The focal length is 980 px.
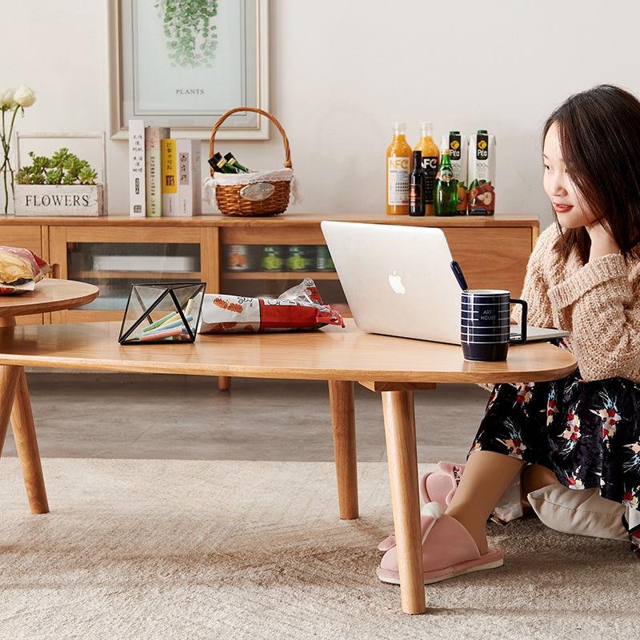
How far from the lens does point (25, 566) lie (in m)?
1.77

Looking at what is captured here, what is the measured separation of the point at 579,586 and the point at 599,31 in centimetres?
234

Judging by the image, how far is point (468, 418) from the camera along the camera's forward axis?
119 inches

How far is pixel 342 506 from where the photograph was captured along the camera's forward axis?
2014 mm

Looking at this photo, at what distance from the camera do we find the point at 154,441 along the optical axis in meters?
2.73

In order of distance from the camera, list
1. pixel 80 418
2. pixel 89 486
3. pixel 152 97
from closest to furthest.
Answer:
pixel 89 486, pixel 80 418, pixel 152 97

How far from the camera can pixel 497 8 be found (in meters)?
3.45

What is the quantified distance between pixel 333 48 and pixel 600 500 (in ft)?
7.09

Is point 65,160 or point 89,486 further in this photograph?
point 65,160

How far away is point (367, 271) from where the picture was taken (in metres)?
1.64

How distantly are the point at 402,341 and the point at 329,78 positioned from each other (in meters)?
2.10

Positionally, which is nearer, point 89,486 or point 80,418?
point 89,486

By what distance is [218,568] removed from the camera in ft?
5.75

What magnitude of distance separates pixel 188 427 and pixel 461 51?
165cm

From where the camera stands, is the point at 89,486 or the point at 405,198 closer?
the point at 89,486

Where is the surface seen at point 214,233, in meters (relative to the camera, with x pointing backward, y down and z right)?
(-3.21, -0.28, -0.35)

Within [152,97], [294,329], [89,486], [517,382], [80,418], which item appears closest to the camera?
[517,382]

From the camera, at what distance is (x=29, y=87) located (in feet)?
11.4

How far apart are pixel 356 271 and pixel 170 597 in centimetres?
63

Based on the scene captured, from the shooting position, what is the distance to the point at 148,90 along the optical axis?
3590 millimetres

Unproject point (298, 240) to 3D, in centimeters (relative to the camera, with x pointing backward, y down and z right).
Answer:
(-321, -26, -7)

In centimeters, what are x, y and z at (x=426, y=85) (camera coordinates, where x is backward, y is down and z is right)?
(-350, -84, 38)

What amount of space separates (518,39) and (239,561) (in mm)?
2349
